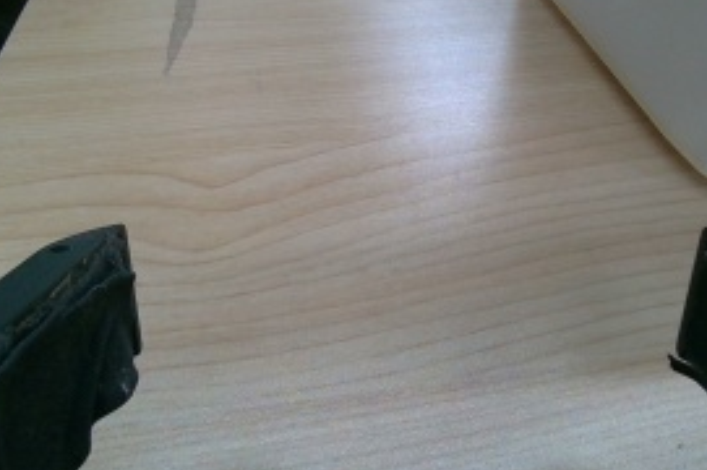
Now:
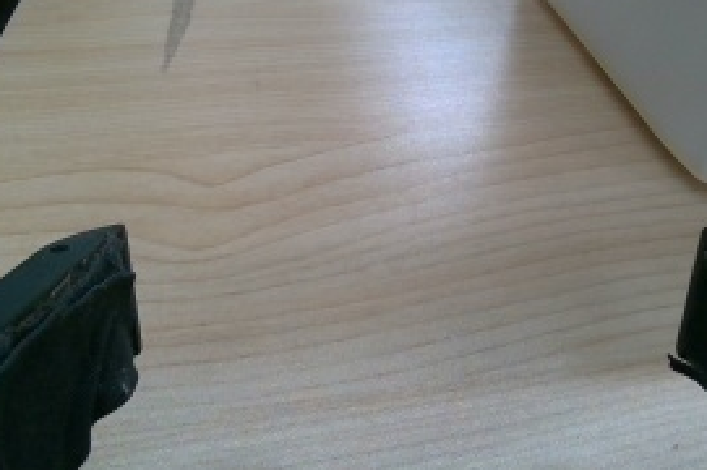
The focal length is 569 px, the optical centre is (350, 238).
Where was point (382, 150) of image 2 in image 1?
[383, 149]
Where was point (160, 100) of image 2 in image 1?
[162, 103]
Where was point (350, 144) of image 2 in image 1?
[351, 144]
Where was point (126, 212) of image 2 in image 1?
[128, 215]
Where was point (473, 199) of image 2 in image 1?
[475, 198]
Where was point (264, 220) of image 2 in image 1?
[265, 221]
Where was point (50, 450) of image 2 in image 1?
on the gripper
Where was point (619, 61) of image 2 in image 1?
[622, 56]
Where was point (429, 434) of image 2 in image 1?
[429, 435]
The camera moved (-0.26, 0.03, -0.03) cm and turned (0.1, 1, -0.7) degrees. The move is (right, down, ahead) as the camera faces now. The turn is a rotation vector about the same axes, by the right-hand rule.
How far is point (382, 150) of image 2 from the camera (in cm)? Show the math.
Same point in image 1: (383, 149)
Lens distortion: small
With the camera's turn undone = (383, 149) rotated by (-0.1, -1, 0.7) degrees = (374, 150)
Parallax in x = 374 - 382 = -8 px, too small to triangulate
Depth by eye ≈ 18.2 cm
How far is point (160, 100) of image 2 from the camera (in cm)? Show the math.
Same point in image 1: (162, 103)
Lens distortion: small
With the camera's turn undone = (162, 103) rotated by (-0.1, -1, 0.7) degrees = (153, 101)
Parallax in x = 153 - 160 = -7 px, too small to triangulate
Depth by eye ≈ 20.0 cm
